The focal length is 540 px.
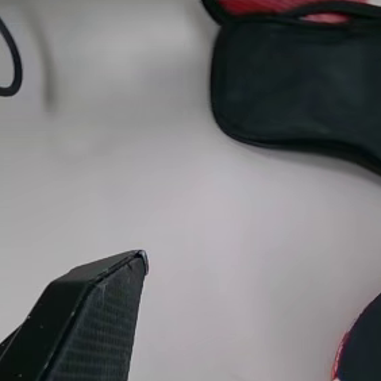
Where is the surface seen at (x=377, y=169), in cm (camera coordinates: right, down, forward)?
(12.0, -1.4, 33.2)

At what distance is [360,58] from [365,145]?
76mm

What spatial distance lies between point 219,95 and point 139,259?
0.258 metres

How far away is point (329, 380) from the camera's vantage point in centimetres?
26.0

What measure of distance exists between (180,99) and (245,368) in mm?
178

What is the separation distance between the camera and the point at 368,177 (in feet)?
1.098

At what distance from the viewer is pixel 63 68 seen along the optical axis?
1.162 ft

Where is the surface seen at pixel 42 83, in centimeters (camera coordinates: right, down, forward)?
(-8.9, -6.5, 34.6)

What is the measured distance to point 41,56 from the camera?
1.168 ft

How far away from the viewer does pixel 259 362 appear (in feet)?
0.858

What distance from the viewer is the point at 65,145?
325mm

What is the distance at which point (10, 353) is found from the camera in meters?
0.069

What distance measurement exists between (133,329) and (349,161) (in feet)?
0.883

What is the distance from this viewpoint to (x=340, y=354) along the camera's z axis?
263 millimetres

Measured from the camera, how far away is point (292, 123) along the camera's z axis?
0.341m

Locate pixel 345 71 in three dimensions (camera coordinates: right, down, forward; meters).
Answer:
(0.109, -0.084, 0.370)
